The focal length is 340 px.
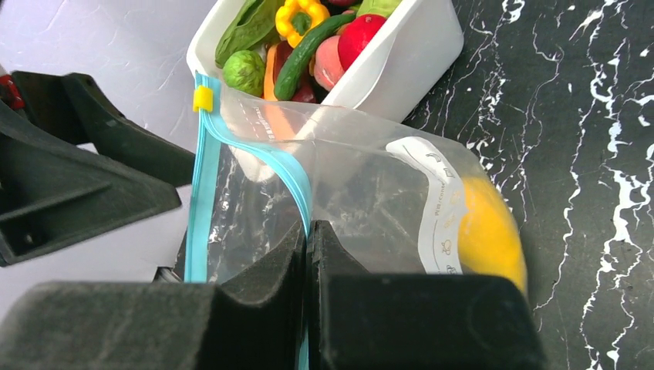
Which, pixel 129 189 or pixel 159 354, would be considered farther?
pixel 129 189

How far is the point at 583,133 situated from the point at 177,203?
359mm

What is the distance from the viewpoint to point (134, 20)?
0.628 m

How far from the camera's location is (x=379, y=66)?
13.16 inches

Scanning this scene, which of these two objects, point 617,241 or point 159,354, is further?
point 617,241

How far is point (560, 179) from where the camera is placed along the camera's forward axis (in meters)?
0.318

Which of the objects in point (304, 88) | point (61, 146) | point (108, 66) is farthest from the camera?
point (108, 66)

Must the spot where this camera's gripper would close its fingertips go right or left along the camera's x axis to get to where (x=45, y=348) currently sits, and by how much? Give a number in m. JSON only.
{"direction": "left", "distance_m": 0.017}

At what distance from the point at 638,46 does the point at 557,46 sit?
0.066 meters

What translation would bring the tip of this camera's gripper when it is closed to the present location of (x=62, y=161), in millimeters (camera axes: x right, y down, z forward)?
(-127, -31, 19)

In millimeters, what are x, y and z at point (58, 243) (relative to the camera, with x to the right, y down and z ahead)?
(-138, 28, 170)

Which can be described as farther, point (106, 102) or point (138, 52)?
point (138, 52)

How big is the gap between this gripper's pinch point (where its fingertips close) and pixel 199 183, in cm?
8.6

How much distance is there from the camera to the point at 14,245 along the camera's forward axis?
0.529ft

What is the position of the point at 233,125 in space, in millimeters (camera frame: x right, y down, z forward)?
(-53, -36, 189)

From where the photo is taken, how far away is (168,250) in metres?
0.759

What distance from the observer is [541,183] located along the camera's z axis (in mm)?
328

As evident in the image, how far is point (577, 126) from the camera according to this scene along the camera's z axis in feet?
1.054

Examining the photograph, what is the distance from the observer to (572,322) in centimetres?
28.3

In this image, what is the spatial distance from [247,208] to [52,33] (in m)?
0.602

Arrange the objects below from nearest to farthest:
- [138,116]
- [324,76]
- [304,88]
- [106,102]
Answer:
[106,102] → [324,76] → [304,88] → [138,116]

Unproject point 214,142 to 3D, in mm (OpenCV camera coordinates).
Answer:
(-66, -27, 195)

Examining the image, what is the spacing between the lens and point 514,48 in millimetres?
382

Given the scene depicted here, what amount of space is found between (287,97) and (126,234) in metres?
0.482

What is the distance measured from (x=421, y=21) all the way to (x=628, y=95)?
0.663ft

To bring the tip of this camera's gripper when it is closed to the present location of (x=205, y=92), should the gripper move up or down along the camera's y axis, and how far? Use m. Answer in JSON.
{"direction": "up", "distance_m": 0.071}

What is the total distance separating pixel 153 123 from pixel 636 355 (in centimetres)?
78.1
